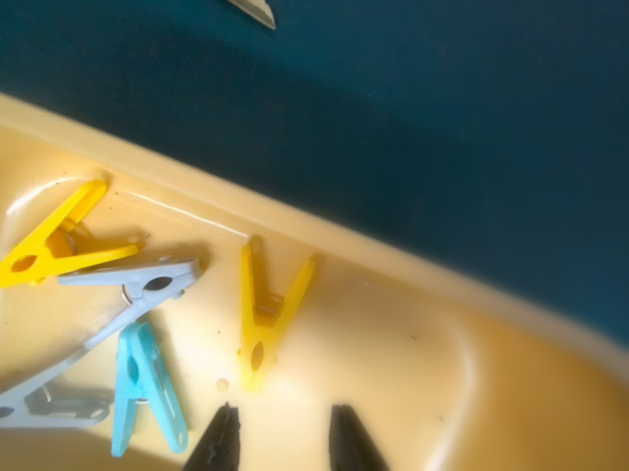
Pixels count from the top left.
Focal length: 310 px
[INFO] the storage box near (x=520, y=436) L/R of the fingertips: right
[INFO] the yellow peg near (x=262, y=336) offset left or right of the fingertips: left by 8 millimeters
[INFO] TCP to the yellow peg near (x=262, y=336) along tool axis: 40 millimeters
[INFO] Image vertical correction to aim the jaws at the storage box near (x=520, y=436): down
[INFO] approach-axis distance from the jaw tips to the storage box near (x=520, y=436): 19 millimeters
